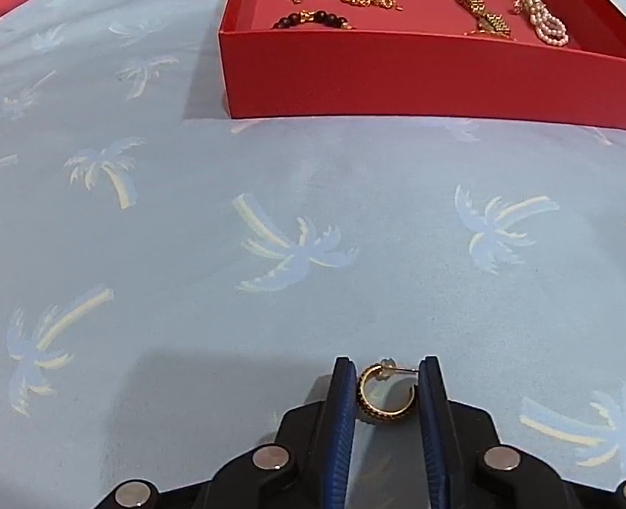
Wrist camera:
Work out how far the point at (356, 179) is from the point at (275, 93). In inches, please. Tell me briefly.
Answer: Going straight from the point at (356, 179) to the point at (275, 93) covers 2.4 inches.
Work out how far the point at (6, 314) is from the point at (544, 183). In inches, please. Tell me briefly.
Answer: Going straight from the point at (6, 314) to the point at (544, 183) covers 9.2 inches.
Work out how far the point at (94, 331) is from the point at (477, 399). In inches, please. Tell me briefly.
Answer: Going straight from the point at (94, 331) to the point at (477, 399) covers 4.9 inches.
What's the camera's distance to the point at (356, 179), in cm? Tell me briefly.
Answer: The range from the camera to the point at (356, 179) is 18.7 centimetres.
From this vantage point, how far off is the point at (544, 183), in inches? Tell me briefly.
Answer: The point at (544, 183) has a depth from the camera of 7.4 inches.
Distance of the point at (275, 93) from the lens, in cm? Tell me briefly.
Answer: The depth of the point at (275, 93) is 20.6 centimetres.
